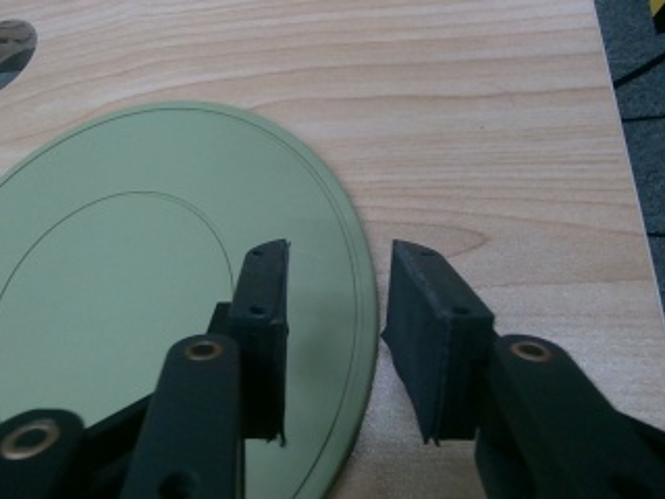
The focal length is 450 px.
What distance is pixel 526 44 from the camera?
5.86 inches

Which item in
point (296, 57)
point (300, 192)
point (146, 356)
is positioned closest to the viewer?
point (146, 356)

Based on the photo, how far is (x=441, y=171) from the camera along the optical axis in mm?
137

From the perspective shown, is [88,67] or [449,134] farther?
[88,67]

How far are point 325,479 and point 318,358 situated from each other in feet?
0.092

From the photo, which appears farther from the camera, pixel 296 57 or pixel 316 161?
pixel 296 57

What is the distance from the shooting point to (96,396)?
4.51 inches

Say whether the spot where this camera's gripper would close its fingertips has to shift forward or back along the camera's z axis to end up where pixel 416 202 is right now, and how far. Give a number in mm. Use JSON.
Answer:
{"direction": "forward", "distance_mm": 21}

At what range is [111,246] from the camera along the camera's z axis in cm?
14.1

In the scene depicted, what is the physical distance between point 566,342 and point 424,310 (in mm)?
54

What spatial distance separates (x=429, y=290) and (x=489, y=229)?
2.16 inches

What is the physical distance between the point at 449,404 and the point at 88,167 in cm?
14.5

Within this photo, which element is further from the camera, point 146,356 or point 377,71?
point 377,71

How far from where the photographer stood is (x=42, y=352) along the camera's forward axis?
0.130 metres

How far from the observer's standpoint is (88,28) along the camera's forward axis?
0.194m

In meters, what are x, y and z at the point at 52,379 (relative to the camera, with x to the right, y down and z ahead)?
(-0.082, 0.038, 0.126)

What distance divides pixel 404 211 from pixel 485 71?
2.18 inches

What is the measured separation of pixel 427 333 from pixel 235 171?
0.090 m

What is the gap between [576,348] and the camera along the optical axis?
112mm

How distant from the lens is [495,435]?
0.233 feet

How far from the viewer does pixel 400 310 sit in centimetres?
9.3

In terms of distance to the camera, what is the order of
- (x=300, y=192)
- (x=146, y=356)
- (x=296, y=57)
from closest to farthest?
(x=146, y=356), (x=300, y=192), (x=296, y=57)

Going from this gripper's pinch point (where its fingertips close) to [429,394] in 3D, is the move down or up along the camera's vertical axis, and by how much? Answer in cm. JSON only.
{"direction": "down", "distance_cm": 1.8}

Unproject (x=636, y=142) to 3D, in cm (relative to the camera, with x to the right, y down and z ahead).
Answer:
(50.9, -18.0, 79.1)

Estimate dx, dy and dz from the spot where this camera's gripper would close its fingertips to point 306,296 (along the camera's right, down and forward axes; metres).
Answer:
(-0.008, 0.006, 0.011)

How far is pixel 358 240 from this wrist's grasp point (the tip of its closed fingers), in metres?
0.018

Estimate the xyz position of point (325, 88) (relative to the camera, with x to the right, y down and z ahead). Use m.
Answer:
(-0.003, -0.056, 0.156)
